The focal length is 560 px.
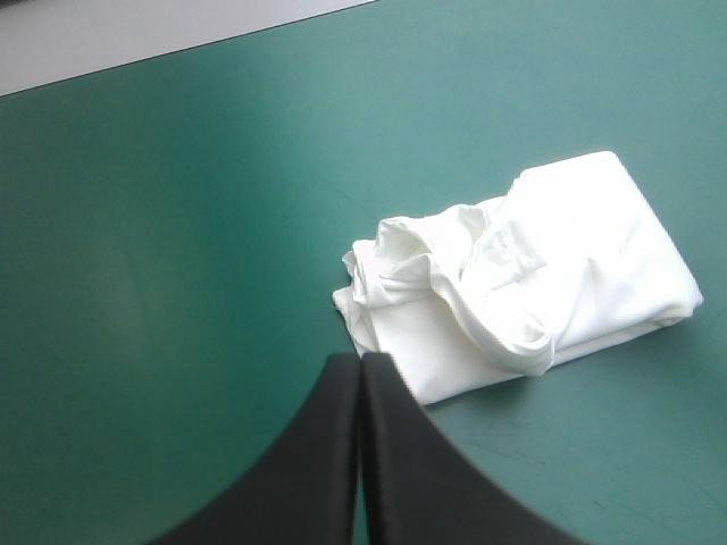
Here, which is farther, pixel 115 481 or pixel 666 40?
pixel 666 40

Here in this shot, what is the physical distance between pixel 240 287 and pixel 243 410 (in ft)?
0.348

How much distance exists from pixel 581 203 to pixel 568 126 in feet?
0.322

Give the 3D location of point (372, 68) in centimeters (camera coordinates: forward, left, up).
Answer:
(59.5, -1.4, 18.6)

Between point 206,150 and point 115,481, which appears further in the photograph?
point 206,150

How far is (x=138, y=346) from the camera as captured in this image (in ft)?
1.571

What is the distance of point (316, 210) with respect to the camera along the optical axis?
52.3cm

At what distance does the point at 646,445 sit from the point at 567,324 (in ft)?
0.325

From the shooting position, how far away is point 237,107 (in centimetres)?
58.8

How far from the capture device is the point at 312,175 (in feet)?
1.775

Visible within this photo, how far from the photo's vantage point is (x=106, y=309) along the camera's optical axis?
0.498 m

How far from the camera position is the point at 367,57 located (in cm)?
60.3

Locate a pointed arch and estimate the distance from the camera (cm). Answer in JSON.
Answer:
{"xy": [506, 324], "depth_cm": 40.9}

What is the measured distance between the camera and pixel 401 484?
7.1cm

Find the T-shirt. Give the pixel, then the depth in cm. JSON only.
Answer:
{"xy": [534, 285], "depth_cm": 43.9}

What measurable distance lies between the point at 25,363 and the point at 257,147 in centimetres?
28.1

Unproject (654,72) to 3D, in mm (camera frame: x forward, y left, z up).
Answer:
(557, -290, 170)

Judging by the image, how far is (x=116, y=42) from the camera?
2.122ft
